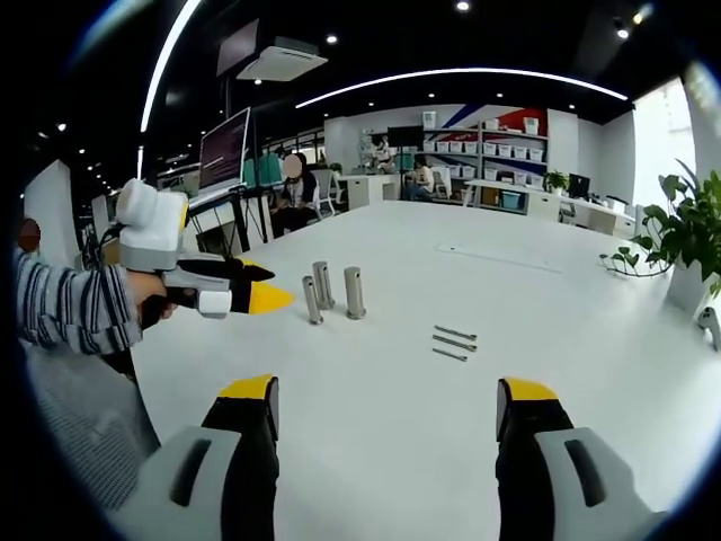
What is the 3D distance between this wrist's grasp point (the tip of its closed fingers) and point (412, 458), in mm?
78

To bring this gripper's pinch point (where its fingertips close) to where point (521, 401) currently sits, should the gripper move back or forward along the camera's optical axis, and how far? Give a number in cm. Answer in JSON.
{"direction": "back", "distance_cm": 2.5}

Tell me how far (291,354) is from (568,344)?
0.34 m

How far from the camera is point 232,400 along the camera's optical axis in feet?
0.33

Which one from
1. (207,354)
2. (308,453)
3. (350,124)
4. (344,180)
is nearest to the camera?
(308,453)

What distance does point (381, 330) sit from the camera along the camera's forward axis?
0.28 metres

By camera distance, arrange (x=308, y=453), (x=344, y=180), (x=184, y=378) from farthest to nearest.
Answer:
(x=344, y=180), (x=184, y=378), (x=308, y=453)

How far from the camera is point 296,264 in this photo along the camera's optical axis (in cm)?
47.6

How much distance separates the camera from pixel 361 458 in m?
0.14

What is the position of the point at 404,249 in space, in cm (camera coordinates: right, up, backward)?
(6.8, 5.7, -52.2)

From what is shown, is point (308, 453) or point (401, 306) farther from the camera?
point (401, 306)

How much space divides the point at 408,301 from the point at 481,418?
19.7cm

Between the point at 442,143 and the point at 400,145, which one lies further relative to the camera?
the point at 442,143

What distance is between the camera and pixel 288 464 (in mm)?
128

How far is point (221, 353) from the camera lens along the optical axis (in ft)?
0.78

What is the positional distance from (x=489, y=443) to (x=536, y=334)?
166 millimetres

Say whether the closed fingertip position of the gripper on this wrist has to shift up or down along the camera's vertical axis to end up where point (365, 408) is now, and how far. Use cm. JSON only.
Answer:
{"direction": "down", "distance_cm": 5.2}

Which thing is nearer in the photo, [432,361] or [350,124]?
[432,361]

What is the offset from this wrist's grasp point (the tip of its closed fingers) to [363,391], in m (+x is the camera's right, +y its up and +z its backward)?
(-0.014, -0.044, -0.073)

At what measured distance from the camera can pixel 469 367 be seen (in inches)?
8.41

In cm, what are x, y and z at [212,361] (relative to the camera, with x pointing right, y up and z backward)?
(-19.3, -10.3, -22.3)

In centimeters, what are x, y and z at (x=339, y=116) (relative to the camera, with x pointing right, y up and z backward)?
(-91.1, 416.5, -521.3)

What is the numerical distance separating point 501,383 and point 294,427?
16.2 cm

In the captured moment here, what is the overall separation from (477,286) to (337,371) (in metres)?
0.26

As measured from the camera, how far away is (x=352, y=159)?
18.375 ft

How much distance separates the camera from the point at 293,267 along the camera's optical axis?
1.504ft

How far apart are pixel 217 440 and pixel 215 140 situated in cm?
90.9
